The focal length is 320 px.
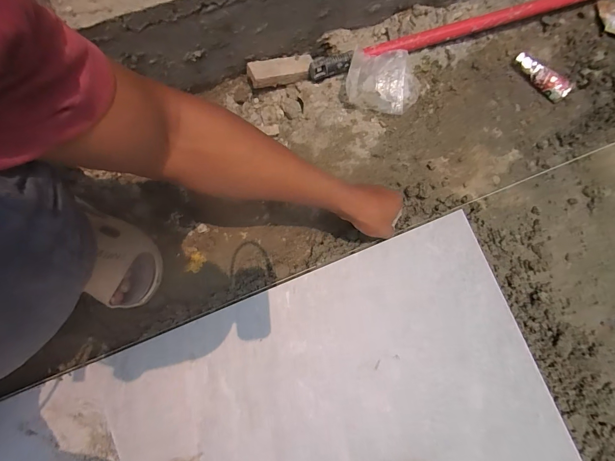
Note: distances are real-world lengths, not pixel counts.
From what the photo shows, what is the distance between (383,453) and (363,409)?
0.07m

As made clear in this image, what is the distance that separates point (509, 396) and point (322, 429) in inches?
10.78

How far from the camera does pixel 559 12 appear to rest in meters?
0.62

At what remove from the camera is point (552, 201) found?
57.7cm

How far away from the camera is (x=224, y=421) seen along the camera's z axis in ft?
1.49

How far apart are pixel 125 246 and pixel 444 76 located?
61.6cm

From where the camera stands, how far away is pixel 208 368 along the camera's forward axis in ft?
1.52

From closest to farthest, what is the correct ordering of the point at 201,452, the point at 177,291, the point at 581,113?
1. the point at 201,452
2. the point at 177,291
3. the point at 581,113

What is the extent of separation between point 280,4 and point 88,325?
56.3 cm

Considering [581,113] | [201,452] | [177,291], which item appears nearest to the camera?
[201,452]

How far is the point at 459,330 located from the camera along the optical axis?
0.49m

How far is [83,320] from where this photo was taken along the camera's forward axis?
0.52m

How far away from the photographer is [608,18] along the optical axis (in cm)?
61.9

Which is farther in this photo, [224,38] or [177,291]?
[177,291]

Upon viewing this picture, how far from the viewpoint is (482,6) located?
1.990 feet

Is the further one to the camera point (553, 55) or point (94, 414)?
point (553, 55)

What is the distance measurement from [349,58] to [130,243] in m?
0.46

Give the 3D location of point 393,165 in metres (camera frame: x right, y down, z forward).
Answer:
(0.151, -0.114, 0.568)

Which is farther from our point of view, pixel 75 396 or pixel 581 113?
pixel 581 113

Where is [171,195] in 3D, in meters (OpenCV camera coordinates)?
(-0.230, -0.058, 0.548)

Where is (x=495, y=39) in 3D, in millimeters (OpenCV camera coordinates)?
(352, -357, 607)

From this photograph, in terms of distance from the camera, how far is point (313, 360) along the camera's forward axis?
473 mm

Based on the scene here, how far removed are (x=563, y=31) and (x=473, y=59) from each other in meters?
0.19
